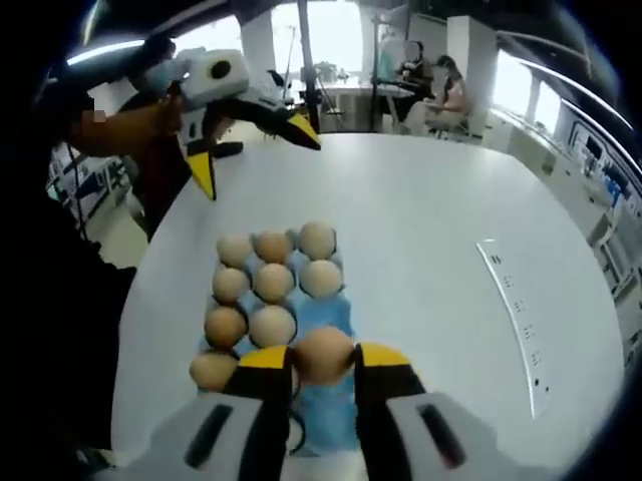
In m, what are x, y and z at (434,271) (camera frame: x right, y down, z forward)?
(0.141, 0.031, 0.241)

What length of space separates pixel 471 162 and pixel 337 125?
2.278 metres

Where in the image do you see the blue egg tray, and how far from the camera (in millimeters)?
(319, 311), 188 millimeters

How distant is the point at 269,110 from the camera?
0.191m

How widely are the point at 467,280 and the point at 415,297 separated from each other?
0.283 feet

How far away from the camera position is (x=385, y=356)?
0.088 m

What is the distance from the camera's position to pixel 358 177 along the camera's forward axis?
15.19 inches

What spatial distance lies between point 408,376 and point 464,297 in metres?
0.200

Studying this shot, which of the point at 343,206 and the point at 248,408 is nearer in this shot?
the point at 248,408

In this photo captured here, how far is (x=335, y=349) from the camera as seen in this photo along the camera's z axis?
0.101 m

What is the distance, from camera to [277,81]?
1.520m

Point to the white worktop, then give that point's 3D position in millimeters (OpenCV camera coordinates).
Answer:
(421, 241), at (138, -9, 275)

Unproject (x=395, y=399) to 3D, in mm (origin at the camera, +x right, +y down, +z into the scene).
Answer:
(25, 52, 55)

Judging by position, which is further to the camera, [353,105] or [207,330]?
[353,105]

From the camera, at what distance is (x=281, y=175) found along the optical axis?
0.405 metres

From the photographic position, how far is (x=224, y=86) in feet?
0.534

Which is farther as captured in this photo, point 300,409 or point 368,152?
point 368,152

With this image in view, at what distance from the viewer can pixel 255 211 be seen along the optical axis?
13.09 inches

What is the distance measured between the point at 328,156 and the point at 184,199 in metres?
0.343
